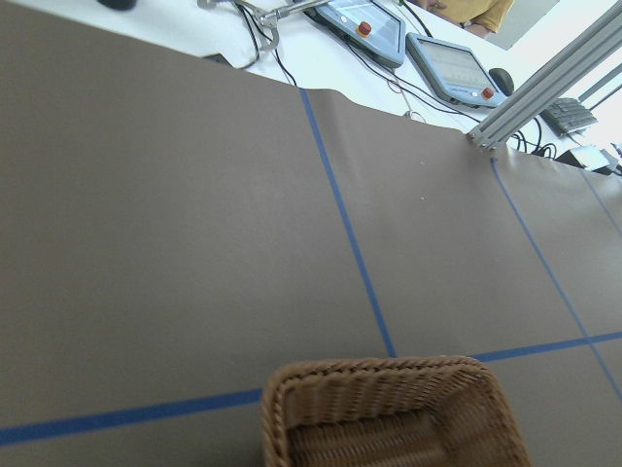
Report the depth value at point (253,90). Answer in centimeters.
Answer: 59.7
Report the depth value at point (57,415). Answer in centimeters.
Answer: 30.4
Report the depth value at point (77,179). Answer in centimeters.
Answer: 40.7
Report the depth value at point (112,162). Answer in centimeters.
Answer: 43.5
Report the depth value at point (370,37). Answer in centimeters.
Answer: 103.5
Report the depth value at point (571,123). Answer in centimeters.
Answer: 143.5
